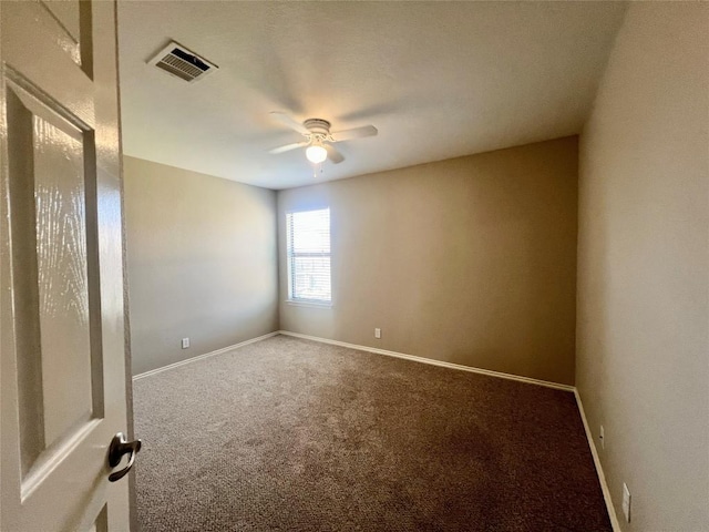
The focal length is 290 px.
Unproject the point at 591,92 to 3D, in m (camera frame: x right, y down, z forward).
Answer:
(1.63, -1.19, 2.02)

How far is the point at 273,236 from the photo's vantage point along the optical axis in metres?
4.94

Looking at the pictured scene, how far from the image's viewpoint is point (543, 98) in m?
2.11

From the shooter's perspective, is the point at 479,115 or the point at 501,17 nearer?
the point at 501,17

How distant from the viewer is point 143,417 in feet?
8.20

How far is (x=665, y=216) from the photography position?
3.18 ft

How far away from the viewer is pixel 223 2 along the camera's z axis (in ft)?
4.22

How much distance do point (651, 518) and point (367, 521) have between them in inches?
46.2

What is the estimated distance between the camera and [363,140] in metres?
2.81

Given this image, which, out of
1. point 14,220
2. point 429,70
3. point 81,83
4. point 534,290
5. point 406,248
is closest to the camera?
point 14,220

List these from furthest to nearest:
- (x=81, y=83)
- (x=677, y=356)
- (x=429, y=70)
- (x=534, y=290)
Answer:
(x=534, y=290) > (x=429, y=70) > (x=677, y=356) > (x=81, y=83)

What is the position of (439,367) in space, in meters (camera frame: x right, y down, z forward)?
(1.01, 1.21, 3.51)

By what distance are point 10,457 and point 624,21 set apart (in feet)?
7.96

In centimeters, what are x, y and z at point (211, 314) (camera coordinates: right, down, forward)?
(-198, 66, 405)

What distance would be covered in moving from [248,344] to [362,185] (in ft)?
9.55

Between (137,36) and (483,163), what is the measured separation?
306 cm

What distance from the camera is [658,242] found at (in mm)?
1021

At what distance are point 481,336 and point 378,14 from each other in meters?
3.06

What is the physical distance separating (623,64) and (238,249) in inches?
170

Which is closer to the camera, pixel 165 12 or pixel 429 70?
pixel 165 12

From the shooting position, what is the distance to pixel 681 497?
84cm

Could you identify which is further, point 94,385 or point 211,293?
point 211,293

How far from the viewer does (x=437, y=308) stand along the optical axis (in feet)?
11.7
